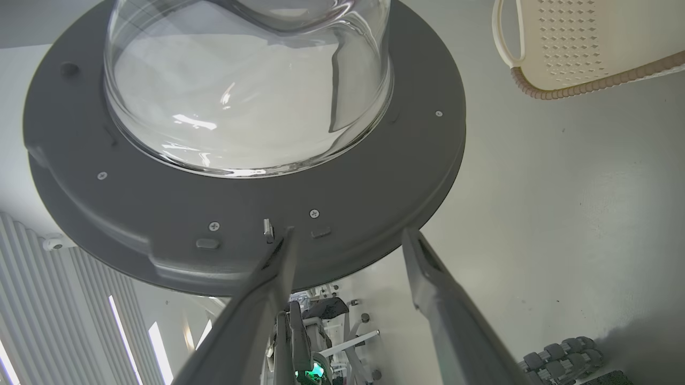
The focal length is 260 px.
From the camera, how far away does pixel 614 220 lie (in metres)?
0.366

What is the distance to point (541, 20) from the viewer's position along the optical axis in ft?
1.024

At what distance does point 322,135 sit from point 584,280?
499 mm

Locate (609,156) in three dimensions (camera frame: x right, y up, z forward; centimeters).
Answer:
(38.7, 4.9, 36.6)

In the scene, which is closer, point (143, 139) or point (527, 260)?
point (143, 139)

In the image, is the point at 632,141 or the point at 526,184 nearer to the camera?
the point at 632,141

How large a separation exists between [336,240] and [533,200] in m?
0.502

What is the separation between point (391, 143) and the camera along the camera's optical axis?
0.678ft

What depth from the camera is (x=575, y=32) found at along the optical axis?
0.308 metres

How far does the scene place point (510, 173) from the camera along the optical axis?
0.555 meters

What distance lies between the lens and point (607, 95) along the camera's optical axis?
361 millimetres

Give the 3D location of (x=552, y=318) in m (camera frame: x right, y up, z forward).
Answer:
(0.395, -0.240, 0.480)

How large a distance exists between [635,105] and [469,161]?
1.199 feet

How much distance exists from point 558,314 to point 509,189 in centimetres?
25.2

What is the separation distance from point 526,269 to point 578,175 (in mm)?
223

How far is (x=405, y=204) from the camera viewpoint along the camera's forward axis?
0.611ft

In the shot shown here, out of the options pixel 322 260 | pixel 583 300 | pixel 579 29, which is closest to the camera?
pixel 322 260

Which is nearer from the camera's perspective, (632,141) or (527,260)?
(632,141)

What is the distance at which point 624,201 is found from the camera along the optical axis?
1.153ft

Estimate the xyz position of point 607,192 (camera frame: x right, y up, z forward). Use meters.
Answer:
(0.390, -0.002, 0.373)

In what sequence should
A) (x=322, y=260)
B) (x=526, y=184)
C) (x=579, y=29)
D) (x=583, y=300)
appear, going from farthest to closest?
(x=526, y=184) > (x=583, y=300) > (x=579, y=29) > (x=322, y=260)

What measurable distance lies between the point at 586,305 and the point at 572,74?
36.6 centimetres

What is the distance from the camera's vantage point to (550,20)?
1.016 feet
